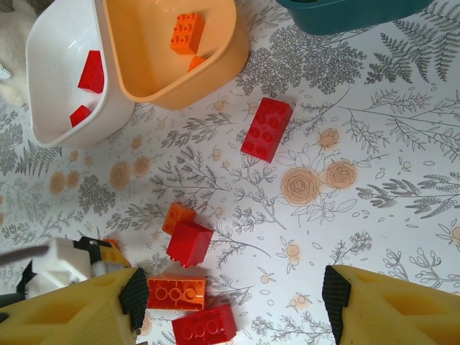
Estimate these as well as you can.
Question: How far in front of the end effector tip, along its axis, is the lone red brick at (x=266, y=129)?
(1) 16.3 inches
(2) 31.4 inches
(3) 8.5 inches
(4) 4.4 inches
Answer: (3) 8.5 inches

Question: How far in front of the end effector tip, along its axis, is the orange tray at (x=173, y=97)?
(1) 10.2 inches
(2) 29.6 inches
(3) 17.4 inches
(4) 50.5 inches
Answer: (1) 10.2 inches

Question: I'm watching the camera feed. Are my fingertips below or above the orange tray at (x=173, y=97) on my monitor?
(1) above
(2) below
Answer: (2) below

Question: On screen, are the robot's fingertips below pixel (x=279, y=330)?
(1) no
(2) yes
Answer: (1) no

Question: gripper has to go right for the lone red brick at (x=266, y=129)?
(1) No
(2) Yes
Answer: (2) Yes

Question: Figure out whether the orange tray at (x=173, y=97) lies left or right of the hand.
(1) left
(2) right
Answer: (1) left

